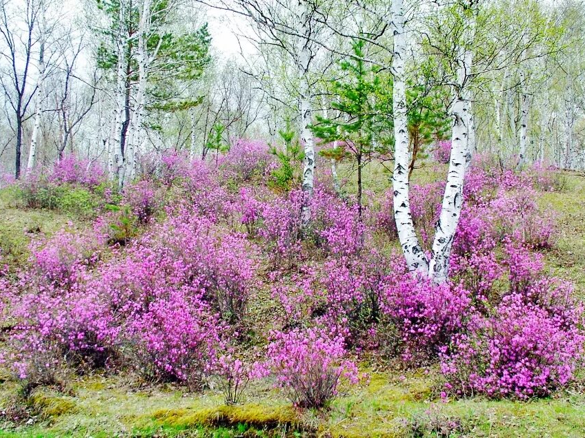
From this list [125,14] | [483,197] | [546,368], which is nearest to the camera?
[546,368]

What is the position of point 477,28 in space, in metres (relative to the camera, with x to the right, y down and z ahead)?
(2.93, -3.01, 5.73)

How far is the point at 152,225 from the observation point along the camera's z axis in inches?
392

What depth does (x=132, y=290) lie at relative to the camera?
6.10 meters

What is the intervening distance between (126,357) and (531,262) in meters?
6.53

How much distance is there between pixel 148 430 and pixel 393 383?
2.90 metres

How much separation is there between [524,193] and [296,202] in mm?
5996

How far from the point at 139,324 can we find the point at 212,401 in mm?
1599

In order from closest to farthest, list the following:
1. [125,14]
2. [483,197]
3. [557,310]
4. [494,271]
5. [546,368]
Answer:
[546,368], [557,310], [494,271], [483,197], [125,14]

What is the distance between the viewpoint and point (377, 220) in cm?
984

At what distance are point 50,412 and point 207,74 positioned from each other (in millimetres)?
21552

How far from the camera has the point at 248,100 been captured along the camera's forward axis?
96.1 feet

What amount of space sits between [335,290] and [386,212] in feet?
14.9

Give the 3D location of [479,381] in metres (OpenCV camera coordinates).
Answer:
(2.06, 1.80, 4.01)

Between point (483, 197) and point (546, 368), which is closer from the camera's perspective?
point (546, 368)

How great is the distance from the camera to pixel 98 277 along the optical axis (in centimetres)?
674

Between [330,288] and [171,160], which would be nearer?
[330,288]

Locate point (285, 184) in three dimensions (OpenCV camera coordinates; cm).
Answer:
(-20, -105, 1083)

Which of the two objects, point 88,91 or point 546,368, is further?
point 88,91

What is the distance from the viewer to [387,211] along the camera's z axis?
32.7 feet

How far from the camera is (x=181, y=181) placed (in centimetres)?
1423

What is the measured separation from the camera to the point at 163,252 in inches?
292

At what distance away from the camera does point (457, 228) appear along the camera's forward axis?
7.81 metres
